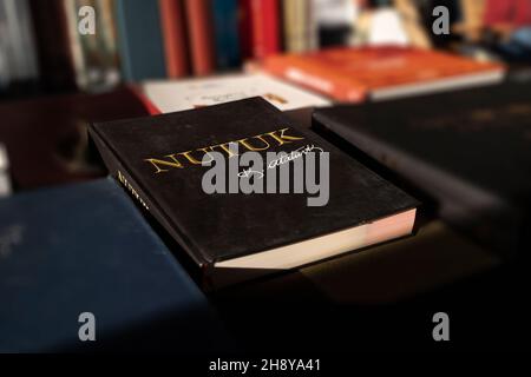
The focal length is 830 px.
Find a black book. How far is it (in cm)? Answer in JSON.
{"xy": [255, 213], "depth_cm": 51.2}
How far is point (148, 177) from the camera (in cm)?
53.7
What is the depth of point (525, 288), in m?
0.719
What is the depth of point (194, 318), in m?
0.531
